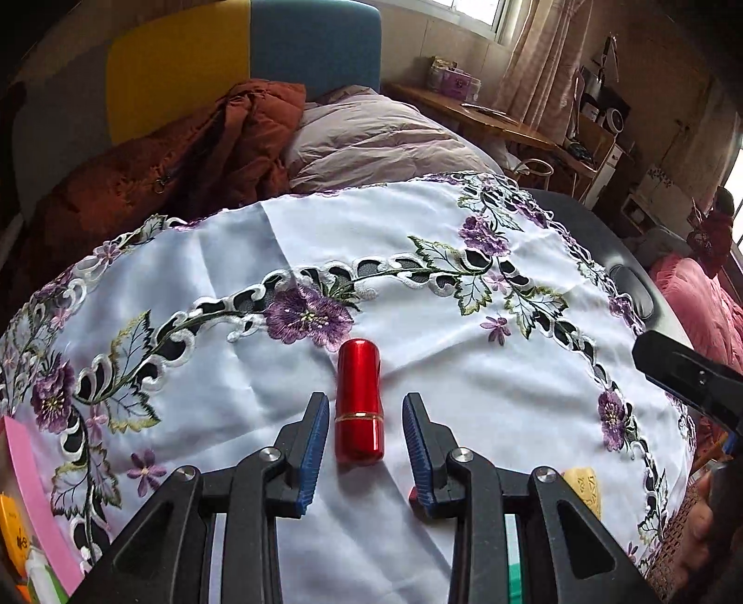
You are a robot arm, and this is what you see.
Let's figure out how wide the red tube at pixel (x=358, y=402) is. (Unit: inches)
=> 1.0 inches
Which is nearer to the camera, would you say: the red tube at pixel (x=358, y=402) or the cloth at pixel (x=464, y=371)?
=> the red tube
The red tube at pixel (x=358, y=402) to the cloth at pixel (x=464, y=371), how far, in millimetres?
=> 86 millimetres
